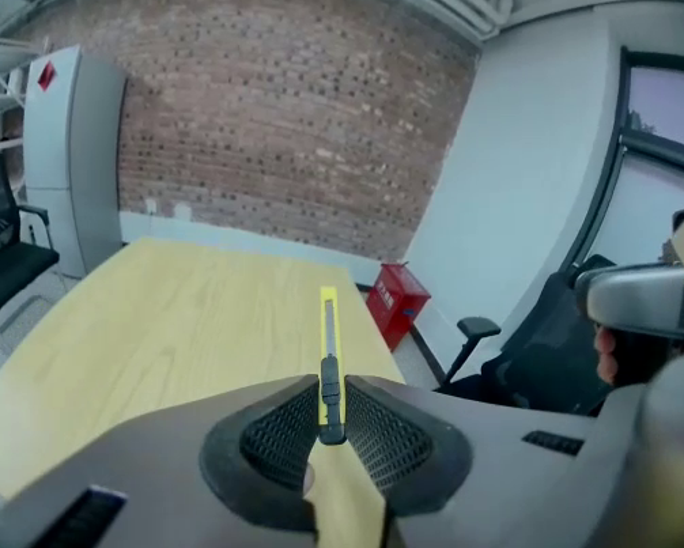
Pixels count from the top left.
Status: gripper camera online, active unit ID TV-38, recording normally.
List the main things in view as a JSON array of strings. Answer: ["table", "utility knife", "gripper", "red box", "chairs", "cabinet", "brick wall", "window"]
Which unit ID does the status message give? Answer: TV-38
Which is the more distant of the light wooden table at column 165, row 340 and the surface at column 367, row 121? Answer: the surface at column 367, row 121
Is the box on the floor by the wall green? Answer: No, the box on the floor by the wall is red.
How far is the surface at column 498, row 184 from me, looking through this camera? Answer in mm. Answer: 1084 millimeters
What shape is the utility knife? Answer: It is long, thin and straight.
